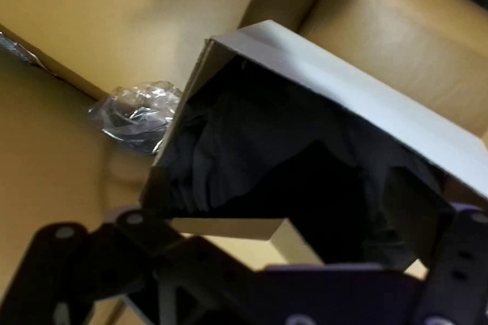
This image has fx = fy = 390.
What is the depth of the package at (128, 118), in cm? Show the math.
Real span ≈ 12.2 cm
Edges: (119, 140), (145, 82)
Apparent span = sqrt((145 - 119)^2 + (140 - 82)^2) = 64 px
Depth = focal length * real span / apparent span = 390 * 12.2 / 64 = 74.3 cm
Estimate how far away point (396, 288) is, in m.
0.090
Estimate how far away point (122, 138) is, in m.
0.748
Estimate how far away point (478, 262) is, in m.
0.090
